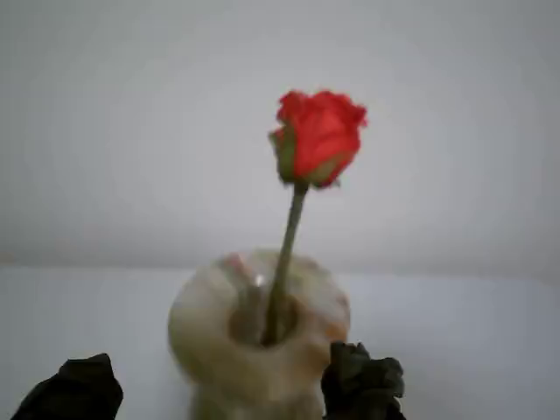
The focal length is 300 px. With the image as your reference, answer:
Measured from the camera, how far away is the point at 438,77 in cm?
40.0

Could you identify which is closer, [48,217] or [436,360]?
[436,360]

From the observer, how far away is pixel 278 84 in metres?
0.422

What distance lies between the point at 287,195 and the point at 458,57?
28.5 centimetres

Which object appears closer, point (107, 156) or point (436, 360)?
point (436, 360)

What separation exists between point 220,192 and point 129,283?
0.204 meters

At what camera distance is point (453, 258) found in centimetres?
51.1

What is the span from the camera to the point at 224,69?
0.418 m

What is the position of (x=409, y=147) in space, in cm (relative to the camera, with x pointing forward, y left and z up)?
(44.0, -22.3, 11.9)

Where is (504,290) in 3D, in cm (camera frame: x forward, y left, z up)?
(40.3, -33.1, -8.0)

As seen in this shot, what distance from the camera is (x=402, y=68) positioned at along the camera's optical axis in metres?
0.400

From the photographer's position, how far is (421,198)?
1.545 feet

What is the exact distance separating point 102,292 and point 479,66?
1.997ft

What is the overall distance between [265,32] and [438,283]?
412mm

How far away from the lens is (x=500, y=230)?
0.483 m

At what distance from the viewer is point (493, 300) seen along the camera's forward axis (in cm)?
38.8

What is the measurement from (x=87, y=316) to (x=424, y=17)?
0.581m

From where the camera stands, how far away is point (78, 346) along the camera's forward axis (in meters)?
0.370

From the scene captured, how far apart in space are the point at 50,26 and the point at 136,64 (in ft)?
0.393

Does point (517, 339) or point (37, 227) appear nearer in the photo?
point (517, 339)

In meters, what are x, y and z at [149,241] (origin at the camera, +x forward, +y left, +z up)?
(0.539, 0.189, -0.020)
